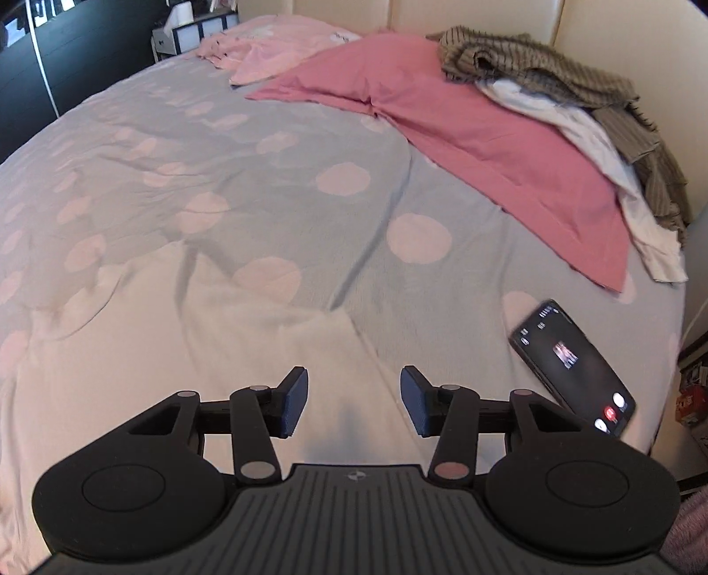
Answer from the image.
Compared with the spot at pixel (504,278), is the spot at pixel (374,386) farther from the camera? Reply YES or NO.
=> NO
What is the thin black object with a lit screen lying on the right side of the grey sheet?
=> It is a smartphone.
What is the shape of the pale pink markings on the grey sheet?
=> Roughly circular
Pick the farther one: the spot at pixel (160,431) or the spot at pixel (621,218).
=> Of the spot at pixel (160,431) and the spot at pixel (621,218), the one with the larger depth is the spot at pixel (621,218).
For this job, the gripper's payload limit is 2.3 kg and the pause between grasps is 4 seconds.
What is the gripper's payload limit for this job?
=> The gripper's payload limit is 2.3 kg.
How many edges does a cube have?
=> A cube has twelve edges.
Estimate depth: the polka-dot bed @ (266,177). Report lengths in centimeters.
=> The image puts the polka-dot bed @ (266,177) at a depth of 41.3 centimetres.
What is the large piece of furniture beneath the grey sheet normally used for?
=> It is normally used for sleeping or resting.
